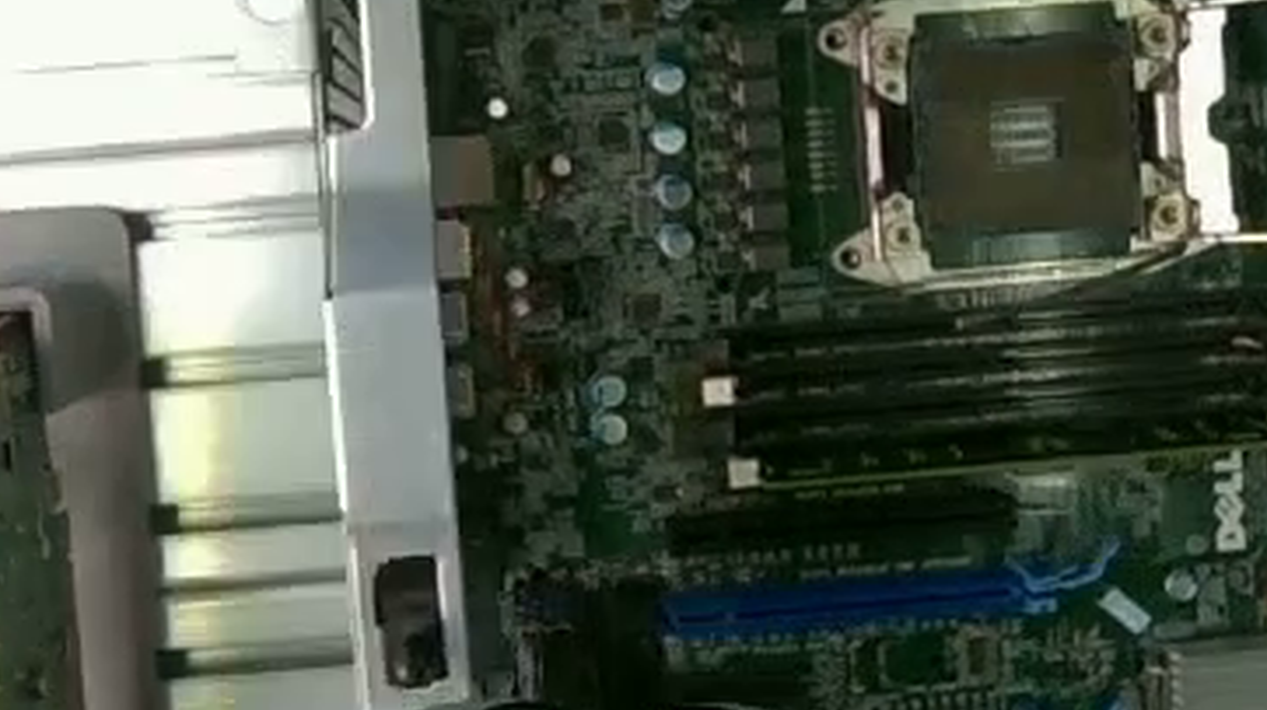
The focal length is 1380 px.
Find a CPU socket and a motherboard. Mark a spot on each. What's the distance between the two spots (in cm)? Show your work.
CPU socket: pixel (1016, 110), depth ≈ 35.4 cm
Motherboard: pixel (999, 250), depth ≈ 35.5 cm
Gap across the image ≈ 3.6 cm
Depth gap = 35.5 - 35.4 = 0.1 cm
Straight-line distance = √(gap across the image² + depth gap²) = √(3.6² + 0.1²) = 3.6 cm
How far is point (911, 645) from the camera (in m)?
0.359
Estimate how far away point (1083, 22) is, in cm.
35.5
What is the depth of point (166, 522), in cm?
37.3
